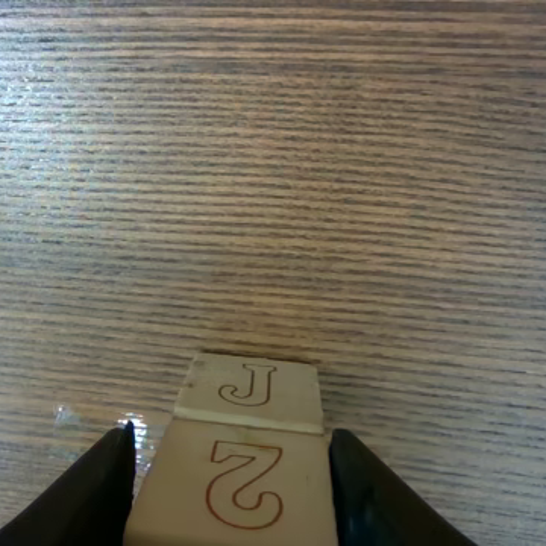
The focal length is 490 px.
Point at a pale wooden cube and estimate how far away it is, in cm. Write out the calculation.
Pixel: (237, 490)
Endpoints: (144, 482), (329, 482)
Span in pixels = 329 - 144 = 185 px
Real span ≈ 3.0 cm
Depth = focal length × real span / span in pixels = 490 × 3.0 / 185 = 7.9 cm
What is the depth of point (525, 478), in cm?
12.5
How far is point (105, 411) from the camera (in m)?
0.134
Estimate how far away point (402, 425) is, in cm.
12.5
